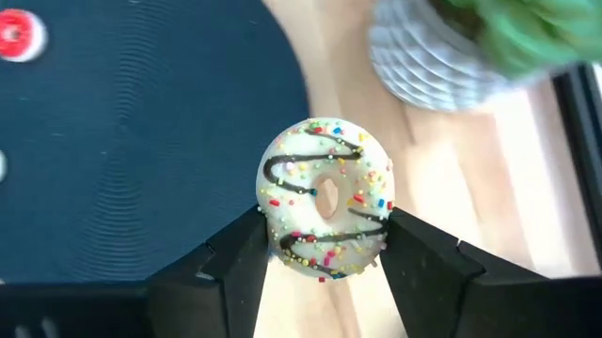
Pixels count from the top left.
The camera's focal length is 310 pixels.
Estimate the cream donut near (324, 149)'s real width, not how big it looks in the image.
about 42 millimetres

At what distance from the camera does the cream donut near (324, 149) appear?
about 94 millimetres

